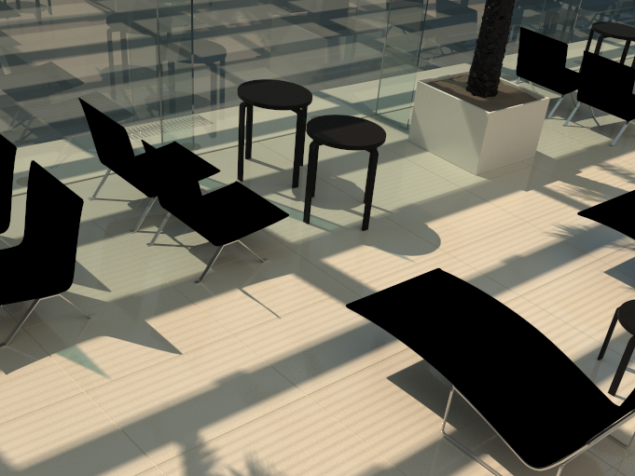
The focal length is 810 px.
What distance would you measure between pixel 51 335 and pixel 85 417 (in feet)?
2.97

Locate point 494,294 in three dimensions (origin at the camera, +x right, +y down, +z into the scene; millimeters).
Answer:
(1431, 453, 6581)

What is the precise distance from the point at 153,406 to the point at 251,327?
110 centimetres

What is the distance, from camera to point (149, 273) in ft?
20.9

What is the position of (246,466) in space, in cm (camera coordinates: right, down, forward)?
(-42, 131, 460)

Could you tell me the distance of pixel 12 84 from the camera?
6.92 m

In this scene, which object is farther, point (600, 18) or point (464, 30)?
point (600, 18)

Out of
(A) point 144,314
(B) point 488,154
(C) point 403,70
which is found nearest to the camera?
(A) point 144,314

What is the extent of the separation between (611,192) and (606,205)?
151cm

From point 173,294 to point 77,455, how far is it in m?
1.80

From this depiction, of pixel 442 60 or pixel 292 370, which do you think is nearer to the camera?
pixel 292 370

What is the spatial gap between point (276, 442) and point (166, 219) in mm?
2576

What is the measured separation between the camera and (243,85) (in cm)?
793

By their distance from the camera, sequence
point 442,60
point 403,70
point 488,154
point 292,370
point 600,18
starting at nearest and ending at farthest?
point 292,370, point 488,154, point 403,70, point 442,60, point 600,18

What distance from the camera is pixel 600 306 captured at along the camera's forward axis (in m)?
6.57

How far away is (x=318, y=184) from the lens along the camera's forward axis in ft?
26.5

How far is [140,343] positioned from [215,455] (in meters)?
1.22

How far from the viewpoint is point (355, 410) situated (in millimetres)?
5137

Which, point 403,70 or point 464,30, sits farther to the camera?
point 464,30

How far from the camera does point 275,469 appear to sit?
4.59 metres

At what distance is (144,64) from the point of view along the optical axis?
7.64 meters

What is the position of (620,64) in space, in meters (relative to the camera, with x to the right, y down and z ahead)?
(3.37, -1.88, 9.51)

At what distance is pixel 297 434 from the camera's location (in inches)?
192
